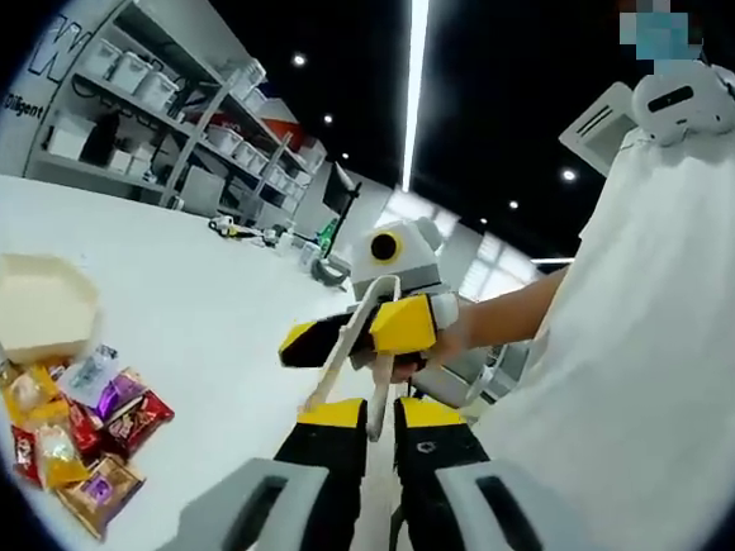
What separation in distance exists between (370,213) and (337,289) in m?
5.12

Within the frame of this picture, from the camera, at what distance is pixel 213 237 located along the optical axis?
98.4cm

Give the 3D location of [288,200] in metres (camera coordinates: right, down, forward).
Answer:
(-1.435, -1.343, 4.567)

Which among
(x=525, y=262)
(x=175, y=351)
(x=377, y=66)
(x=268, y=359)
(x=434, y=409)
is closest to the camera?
(x=434, y=409)

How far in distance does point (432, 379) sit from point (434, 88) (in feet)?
9.85

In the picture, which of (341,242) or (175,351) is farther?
(341,242)

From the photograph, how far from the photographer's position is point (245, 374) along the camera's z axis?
1.084ft

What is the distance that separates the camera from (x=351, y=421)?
0.09 meters

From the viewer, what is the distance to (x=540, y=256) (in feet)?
17.63

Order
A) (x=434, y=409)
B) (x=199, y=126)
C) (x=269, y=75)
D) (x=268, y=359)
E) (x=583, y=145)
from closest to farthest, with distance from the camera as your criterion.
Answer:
(x=434, y=409) → (x=268, y=359) → (x=583, y=145) → (x=199, y=126) → (x=269, y=75)

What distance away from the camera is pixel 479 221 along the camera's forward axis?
564.3 centimetres

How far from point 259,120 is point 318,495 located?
342.9 centimetres

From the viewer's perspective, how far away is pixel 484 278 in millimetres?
5814

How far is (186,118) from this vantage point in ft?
6.49

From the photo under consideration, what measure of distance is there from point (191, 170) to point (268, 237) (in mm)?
1383

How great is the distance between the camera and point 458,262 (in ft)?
19.52

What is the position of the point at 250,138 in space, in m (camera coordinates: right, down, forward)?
(-1.714, -1.969, 3.250)

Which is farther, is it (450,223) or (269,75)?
(450,223)

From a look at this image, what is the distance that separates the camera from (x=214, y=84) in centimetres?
175.8

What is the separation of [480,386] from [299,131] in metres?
4.89

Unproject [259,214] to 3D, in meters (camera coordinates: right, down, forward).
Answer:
(-1.573, -0.879, 3.599)

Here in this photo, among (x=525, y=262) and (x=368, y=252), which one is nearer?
(x=368, y=252)

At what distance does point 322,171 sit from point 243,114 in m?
3.31
